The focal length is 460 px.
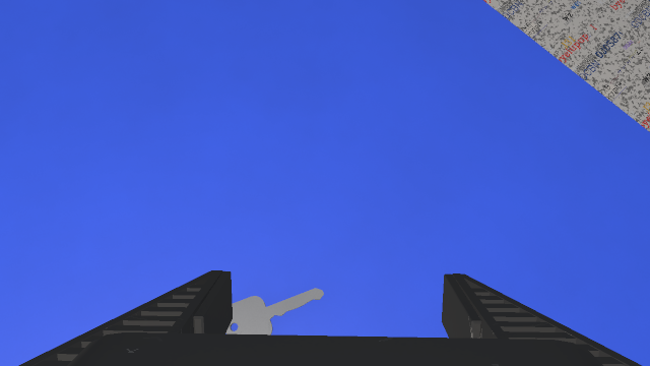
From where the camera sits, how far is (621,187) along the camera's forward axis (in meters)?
0.266

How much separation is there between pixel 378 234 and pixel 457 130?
80mm

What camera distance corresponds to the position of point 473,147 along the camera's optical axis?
27.1 cm

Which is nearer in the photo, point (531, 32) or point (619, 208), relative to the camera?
point (619, 208)

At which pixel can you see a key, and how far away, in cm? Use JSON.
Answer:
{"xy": [260, 315], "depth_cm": 23.3}

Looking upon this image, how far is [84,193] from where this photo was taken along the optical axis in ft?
0.836

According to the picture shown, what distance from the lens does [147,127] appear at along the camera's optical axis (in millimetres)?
269

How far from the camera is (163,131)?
268 millimetres

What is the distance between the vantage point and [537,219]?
10.17 inches

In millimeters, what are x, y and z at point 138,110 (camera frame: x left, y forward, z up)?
(110, 272, 43)

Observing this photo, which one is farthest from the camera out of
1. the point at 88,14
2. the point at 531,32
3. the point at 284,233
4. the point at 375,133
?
the point at 531,32

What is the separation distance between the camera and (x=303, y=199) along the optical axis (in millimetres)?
258

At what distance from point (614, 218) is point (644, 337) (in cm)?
6.3

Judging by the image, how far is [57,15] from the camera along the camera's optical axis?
0.957ft

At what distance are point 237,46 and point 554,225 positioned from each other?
0.704 ft

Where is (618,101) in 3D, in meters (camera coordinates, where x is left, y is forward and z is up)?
(-0.867, 1.369, 0.242)

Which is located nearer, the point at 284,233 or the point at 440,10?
the point at 284,233

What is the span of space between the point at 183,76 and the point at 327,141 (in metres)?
0.097
